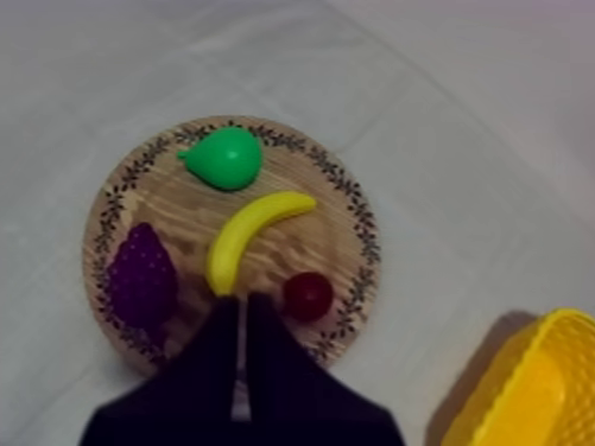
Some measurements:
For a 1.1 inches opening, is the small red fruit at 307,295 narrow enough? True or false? False.
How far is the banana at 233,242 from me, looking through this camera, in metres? 0.440 metres.
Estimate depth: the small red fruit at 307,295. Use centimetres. 42.1 centimetres.
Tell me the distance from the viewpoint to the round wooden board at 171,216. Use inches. 18.9 inches.
